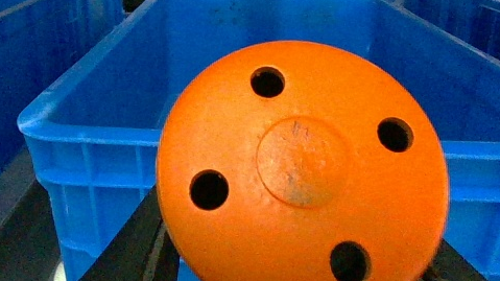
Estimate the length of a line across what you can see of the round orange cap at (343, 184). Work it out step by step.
Real span ≈ 4.7 cm
Edges: (157, 184), (447, 184)
Apparent span = 447 - 157 = 290 px
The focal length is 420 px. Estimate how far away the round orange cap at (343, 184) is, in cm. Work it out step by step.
Distance from the camera = focal length · real span / apparent span = 420 · 4.7 / 290 = 6.8 cm
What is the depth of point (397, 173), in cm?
6.4
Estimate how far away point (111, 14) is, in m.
0.96
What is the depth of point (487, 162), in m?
0.20
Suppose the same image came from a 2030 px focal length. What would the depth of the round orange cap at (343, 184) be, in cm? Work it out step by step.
Distance from the camera = focal length · real span / apparent span = 2030 · 4.7 / 290 = 32.9 cm
